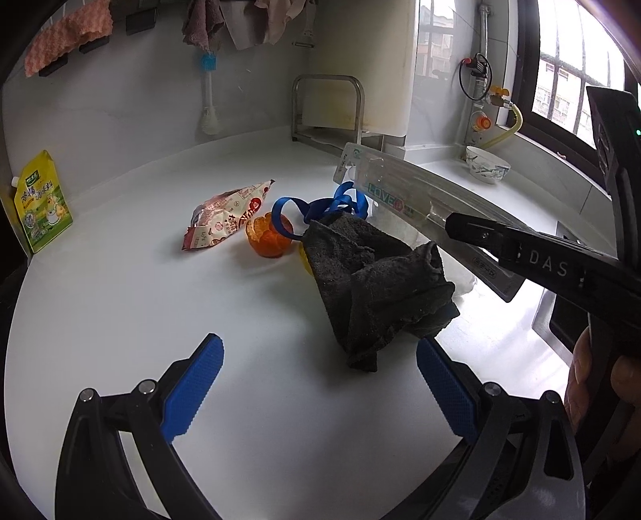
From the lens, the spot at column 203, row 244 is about 23.2 cm away.
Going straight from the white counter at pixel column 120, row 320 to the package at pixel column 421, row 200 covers 28.5 cm.
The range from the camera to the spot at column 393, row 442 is 11.9 cm.
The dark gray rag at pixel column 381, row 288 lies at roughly 13.6 cm from the camera.
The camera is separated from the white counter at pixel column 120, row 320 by 16.7 cm.
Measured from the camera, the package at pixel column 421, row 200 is 18.3 cm away.
